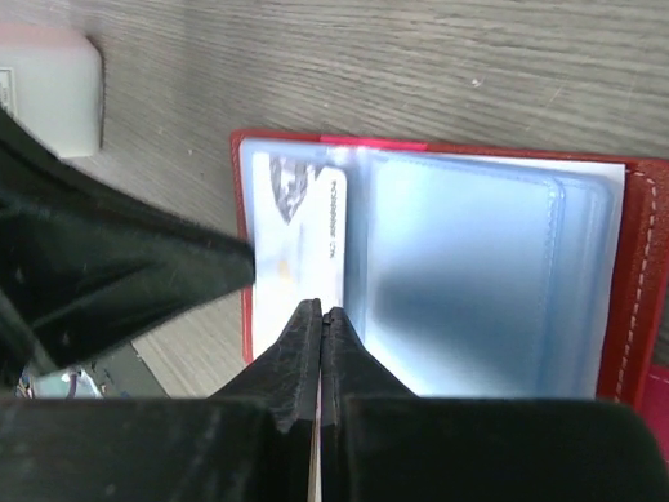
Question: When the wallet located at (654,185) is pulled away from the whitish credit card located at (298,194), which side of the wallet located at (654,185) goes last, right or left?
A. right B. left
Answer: B. left

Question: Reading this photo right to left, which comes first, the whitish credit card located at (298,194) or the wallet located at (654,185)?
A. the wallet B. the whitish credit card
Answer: A. the wallet

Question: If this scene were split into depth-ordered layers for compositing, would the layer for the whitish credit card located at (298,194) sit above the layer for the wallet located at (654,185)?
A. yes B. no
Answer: B. no

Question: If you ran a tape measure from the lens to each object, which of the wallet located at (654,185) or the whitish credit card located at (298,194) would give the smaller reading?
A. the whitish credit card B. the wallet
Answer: B. the wallet

